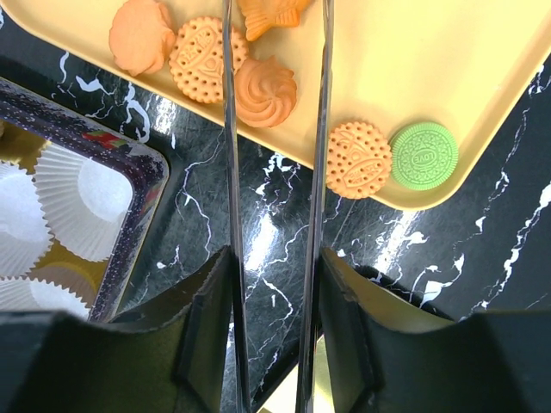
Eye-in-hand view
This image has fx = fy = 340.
Question: teleop here, will the orange cookie at (x=358, y=152) fit between the pads at 80 millimeters open? Answer yes or no.
Answer: yes

Question: The orange cookie at (x=358, y=152) — depth, in millimeters? Number only.
Answer: 207

